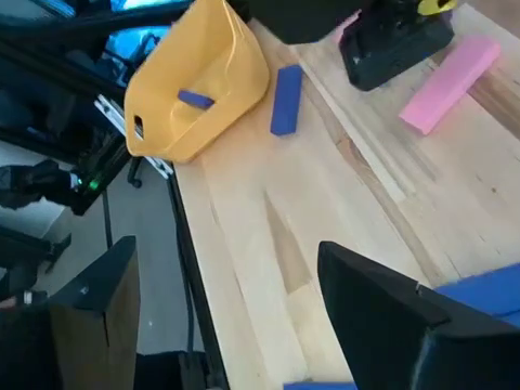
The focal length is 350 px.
(1) The pink block at (476, 53) is the target. Which way does the yellow bin at (206, 60) have to move in the image to reach it, right or left?
Solution: right
(2) Answer right or left: where is the yellow bin at (206, 60) relative to the blue block at (290, 75) in the photo?
Solution: left
(3) From the camera's viewpoint, does the blue block at (290, 75) sit closer or farther than the pink block at (476, 53)?
Solution: farther
(4) Measured from the camera, is the yellow bin at (206, 60) closer or farther than the pink block at (476, 53)?
Solution: farther
